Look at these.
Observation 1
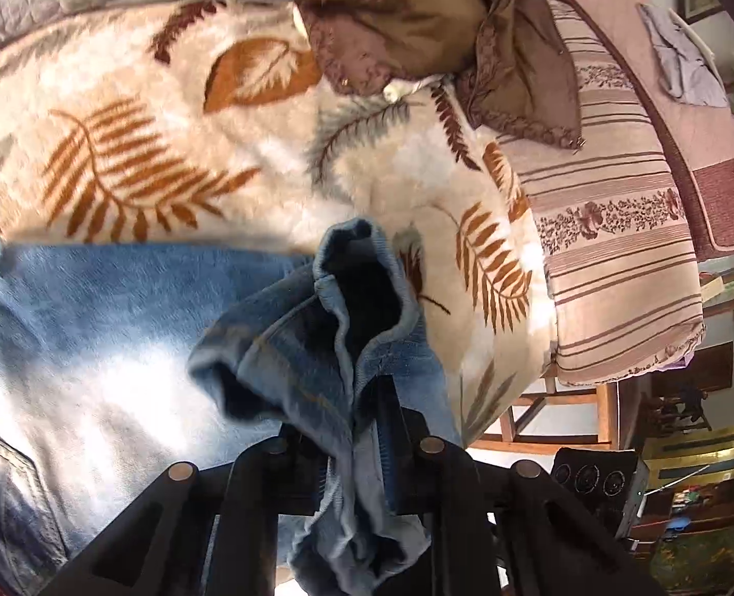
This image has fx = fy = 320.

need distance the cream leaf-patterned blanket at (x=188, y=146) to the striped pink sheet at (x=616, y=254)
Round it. about 0.55 m
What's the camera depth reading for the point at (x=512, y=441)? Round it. about 0.69 m
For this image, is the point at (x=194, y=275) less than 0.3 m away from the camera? yes
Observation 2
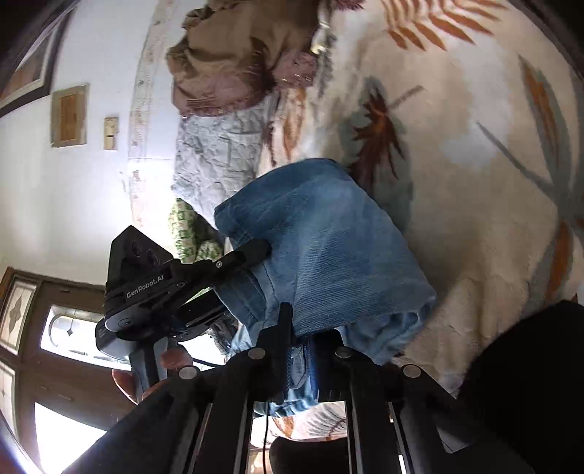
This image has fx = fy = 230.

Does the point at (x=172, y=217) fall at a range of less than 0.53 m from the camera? no
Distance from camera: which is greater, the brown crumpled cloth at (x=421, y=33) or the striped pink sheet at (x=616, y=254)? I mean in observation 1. the striped pink sheet
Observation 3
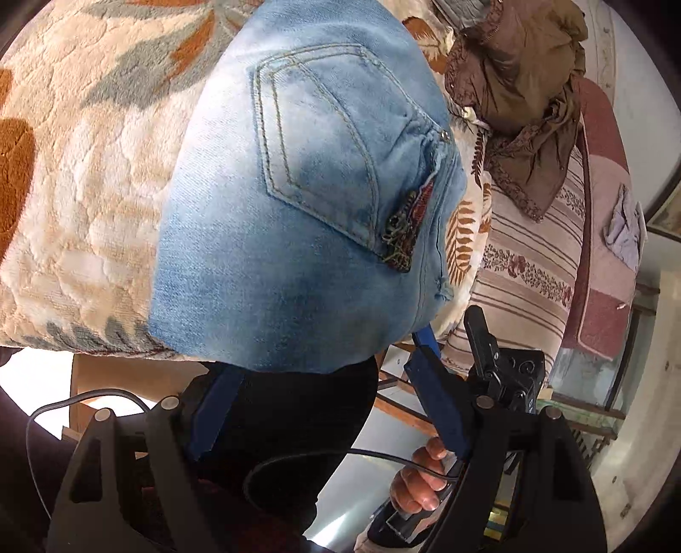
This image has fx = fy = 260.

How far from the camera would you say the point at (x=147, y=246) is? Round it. about 0.10 m
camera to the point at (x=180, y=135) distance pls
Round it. about 0.09 m
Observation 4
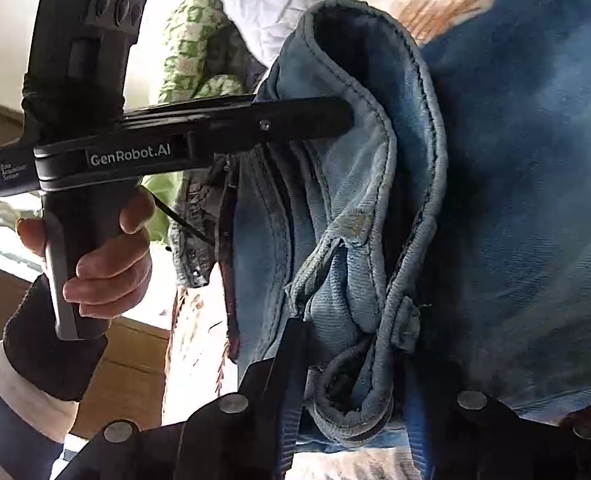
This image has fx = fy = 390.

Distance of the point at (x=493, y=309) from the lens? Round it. about 0.11 m
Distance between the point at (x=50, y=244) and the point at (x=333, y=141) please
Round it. about 0.14 m
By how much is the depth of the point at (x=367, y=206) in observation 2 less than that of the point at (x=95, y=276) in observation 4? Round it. 0.03 m
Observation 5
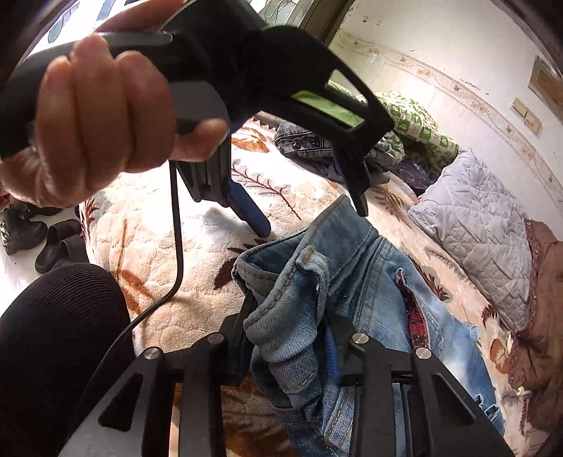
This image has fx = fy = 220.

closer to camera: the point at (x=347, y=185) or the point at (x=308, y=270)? the point at (x=308, y=270)
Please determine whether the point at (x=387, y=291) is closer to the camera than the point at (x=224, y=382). no
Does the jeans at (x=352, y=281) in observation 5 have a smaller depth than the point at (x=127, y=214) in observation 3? no
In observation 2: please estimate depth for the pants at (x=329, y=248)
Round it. about 0.12 m
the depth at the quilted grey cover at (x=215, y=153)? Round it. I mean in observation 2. about 0.51 m
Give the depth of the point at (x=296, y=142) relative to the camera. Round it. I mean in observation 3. about 0.09 m
